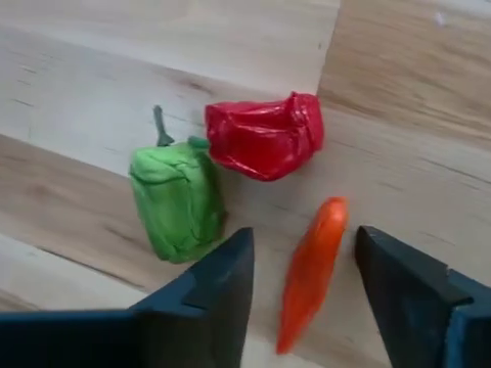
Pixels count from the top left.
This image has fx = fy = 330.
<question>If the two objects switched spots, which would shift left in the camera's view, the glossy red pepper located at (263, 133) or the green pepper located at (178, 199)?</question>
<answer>the glossy red pepper</answer>
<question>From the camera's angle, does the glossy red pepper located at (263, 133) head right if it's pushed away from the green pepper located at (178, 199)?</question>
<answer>yes</answer>
